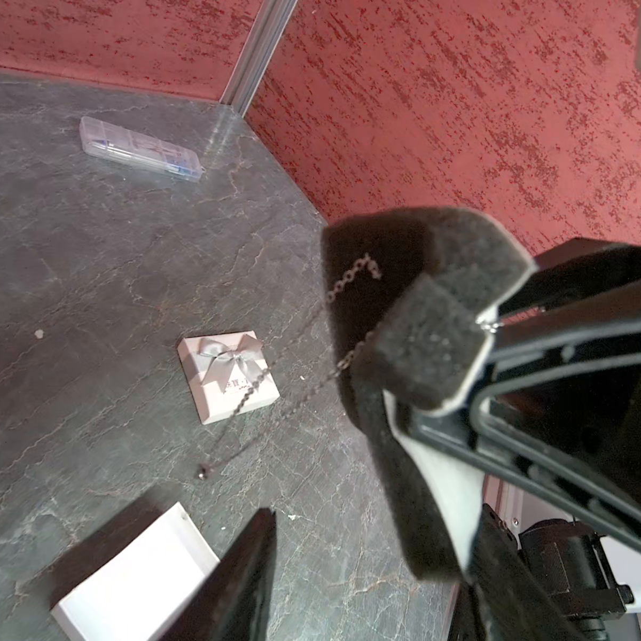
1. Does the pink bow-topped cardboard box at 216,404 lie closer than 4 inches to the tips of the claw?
No.
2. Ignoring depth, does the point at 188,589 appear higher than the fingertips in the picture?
No.
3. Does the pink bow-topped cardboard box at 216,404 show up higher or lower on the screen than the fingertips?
Higher.
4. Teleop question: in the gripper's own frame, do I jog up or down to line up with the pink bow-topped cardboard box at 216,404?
Down.
